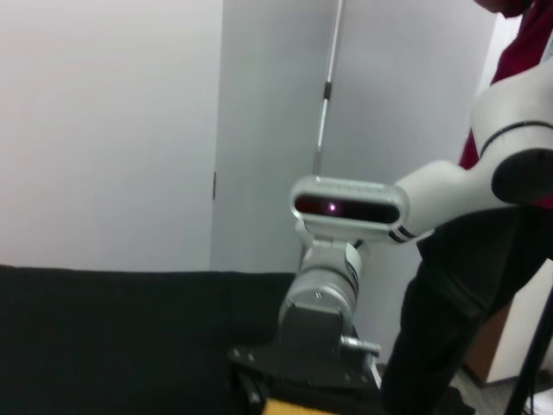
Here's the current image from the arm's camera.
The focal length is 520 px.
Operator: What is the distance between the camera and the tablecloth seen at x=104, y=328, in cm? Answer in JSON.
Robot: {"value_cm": 67.9}
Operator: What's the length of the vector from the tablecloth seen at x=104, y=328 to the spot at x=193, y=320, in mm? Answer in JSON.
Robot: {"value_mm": 112}
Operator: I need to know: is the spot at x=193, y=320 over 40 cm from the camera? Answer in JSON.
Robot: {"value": true}
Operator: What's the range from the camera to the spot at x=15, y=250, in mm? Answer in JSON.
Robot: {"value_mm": 750}
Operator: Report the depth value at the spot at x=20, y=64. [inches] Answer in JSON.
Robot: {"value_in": 25.1}
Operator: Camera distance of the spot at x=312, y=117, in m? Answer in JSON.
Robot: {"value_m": 1.226}
